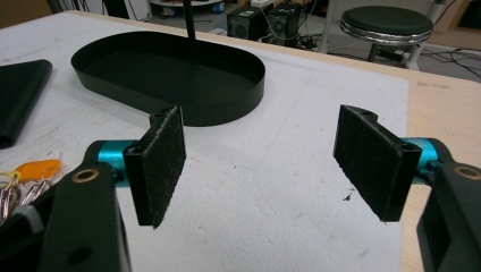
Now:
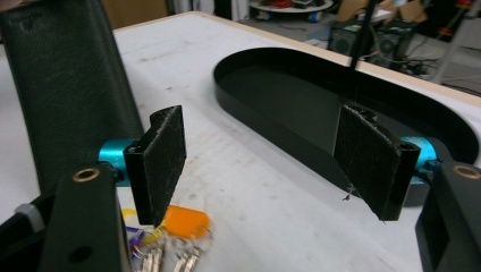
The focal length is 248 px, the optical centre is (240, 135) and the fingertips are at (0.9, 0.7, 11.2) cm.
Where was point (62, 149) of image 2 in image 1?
out of view
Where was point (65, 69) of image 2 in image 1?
out of view
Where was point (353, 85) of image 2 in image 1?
[197, 52]
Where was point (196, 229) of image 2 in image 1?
[46, 170]
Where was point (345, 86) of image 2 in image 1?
[193, 54]
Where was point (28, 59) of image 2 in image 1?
out of view
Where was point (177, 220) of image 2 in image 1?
[31, 169]
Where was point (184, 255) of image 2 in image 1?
[33, 189]
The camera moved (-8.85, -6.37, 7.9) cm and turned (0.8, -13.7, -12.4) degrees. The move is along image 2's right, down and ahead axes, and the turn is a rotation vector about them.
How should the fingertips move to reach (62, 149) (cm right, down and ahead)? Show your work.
Same point in image 1: out of view, so can't triangulate
Estimated depth ≈ 19.6 cm
Right of the camera = (x - centre x) · depth / focal length = (62 - 240) · 19.6 / 248 = -14.1 cm
Down from the camera = (y - centre y) · depth / focal length = (149 - 135) · 19.6 / 248 = 1.1 cm
Offset = (right, down, depth) - fingertips = (-14.1, 1.1, 19.6) - (0.9, 0.7, 11.2) = (-15.0, 0.4, 8.4) cm
Between the fingers? no
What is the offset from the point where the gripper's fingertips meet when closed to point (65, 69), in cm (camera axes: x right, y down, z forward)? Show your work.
Same point in image 1: out of view, so can't triangulate
Estimated depth ≈ 20.4 cm
Right of the camera ≈ -14.6 cm
Down from the camera ≈ -5.5 cm
Offset = (right, down, depth) - fingertips = (-14.6, -5.5, 20.4) - (0.9, 0.7, 11.2) = (-15.5, -6.2, 9.2) cm
Between the fingers? no
